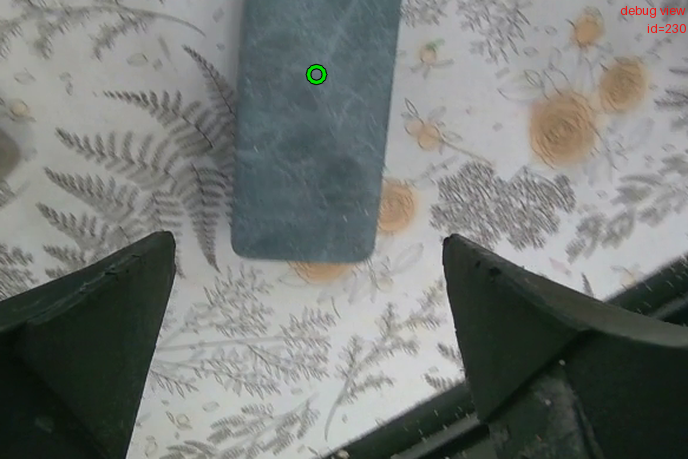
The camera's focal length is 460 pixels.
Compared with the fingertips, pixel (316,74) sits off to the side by 0.3 cm to the right.
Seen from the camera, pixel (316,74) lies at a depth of 19.4 cm.
